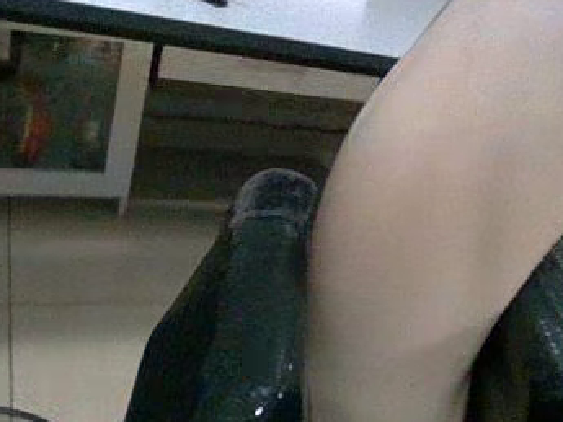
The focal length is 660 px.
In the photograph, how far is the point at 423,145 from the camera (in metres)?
0.060

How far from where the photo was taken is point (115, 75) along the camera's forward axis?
51.42 inches

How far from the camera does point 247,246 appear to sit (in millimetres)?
70

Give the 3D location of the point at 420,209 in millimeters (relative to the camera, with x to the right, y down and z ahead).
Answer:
(13, 0, 61)

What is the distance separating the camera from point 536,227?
0.061 metres

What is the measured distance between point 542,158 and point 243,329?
0.031 m

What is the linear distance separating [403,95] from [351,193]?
0.037 feet

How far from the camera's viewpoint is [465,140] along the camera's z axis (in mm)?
58

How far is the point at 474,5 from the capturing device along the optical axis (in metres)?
0.058

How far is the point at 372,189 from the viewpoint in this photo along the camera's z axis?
0.063m

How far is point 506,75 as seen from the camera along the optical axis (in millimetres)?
56

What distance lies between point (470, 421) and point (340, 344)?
20 mm

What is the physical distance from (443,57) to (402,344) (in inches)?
1.15

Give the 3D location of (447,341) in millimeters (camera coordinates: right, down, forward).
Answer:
(17, 13, 67)

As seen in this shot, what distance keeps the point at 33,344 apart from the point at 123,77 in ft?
1.771

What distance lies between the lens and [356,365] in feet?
0.233

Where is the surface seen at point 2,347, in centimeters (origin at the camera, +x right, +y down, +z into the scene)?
(-43.2, 20.9, 104.9)
